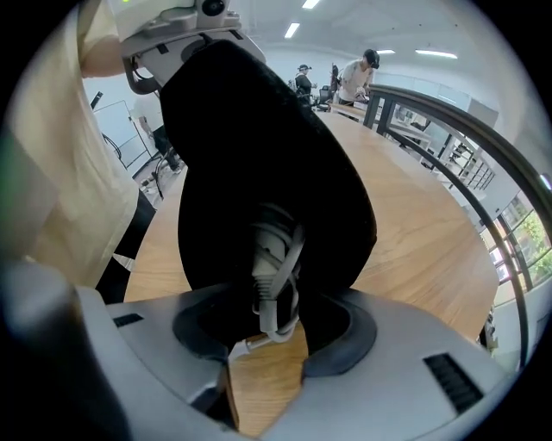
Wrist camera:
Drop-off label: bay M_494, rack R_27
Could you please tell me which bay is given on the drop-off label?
The bay on the label is M_494.
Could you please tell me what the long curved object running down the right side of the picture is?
It is a dark metal rail.
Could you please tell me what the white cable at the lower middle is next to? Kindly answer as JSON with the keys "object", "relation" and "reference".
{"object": "white cable", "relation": "next to", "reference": "grey gripper jaws"}
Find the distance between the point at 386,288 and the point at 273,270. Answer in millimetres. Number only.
145
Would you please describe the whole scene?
A wide-angle view looks past grey gripper jaws at a large black shape and a white cable, with a wooden tabletop beyond them. Someone in a pale yellow top stands close by on the left, and other people are in the background of a bright room. A dark metal rail runs along the right side, with windows beyond it.
